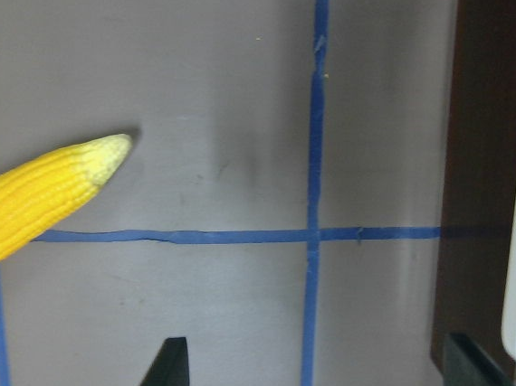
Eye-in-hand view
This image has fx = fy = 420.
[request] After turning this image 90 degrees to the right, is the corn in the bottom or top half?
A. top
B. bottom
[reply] A. top
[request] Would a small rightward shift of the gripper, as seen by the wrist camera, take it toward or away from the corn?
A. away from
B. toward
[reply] A. away from
